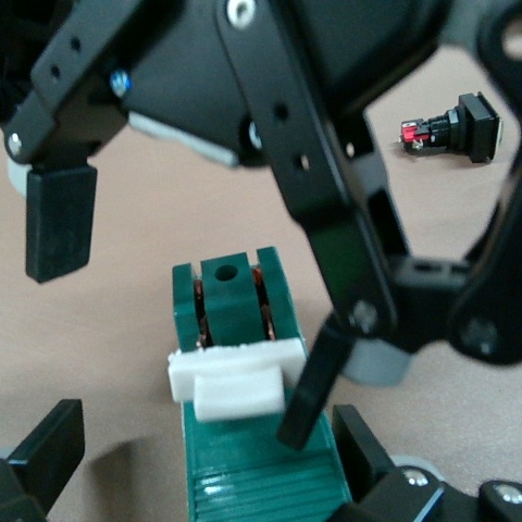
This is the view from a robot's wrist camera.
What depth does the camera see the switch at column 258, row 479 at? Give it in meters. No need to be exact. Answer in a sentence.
It's roughly 0.12 m from the lens.

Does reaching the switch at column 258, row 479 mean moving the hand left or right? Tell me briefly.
right

